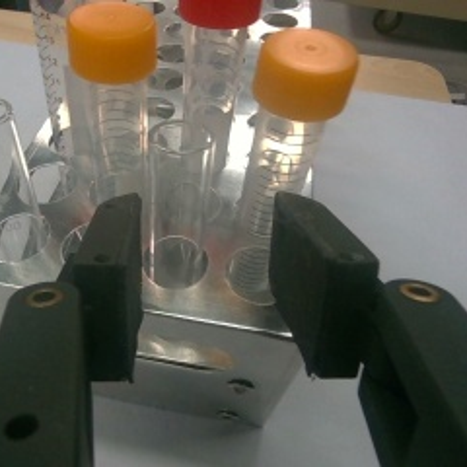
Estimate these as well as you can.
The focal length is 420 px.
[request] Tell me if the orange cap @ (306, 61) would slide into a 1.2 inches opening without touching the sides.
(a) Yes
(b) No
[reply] a
